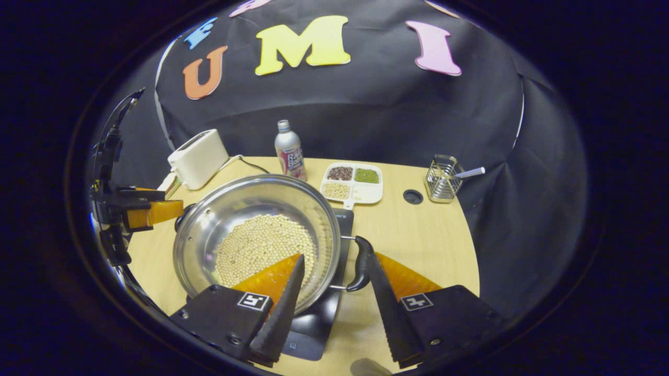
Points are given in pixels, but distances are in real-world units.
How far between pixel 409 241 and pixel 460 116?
493 millimetres

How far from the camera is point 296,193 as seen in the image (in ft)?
0.853

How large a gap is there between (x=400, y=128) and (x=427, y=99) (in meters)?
0.156

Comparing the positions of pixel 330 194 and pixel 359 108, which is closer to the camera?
pixel 330 194

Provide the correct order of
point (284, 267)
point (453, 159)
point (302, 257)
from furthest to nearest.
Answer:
point (453, 159) > point (302, 257) > point (284, 267)

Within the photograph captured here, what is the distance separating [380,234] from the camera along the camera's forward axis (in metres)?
0.320

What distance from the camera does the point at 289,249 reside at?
0.793ft

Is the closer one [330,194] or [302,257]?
[302,257]

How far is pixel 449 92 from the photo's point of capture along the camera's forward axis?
0.352 metres

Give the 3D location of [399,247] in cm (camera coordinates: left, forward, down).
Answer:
(-12.1, 29.3, 12.0)

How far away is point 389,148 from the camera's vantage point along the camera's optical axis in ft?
1.900

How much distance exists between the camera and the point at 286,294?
8.0cm

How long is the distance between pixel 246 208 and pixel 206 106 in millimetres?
679

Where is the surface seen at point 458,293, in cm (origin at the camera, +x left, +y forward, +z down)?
(-6.9, 5.9, 6.5)

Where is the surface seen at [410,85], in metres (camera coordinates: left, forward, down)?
(-0.228, 0.384, -0.369)

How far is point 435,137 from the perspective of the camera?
0.493 m

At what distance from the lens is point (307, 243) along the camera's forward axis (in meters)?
0.245

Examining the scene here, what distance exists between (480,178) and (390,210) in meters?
0.553

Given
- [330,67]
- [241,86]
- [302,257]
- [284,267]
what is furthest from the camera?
[241,86]

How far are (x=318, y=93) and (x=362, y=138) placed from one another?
237mm

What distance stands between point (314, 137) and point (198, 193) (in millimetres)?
494

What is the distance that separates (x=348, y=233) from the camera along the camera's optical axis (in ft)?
0.916

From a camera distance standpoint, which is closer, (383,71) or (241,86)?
(383,71)
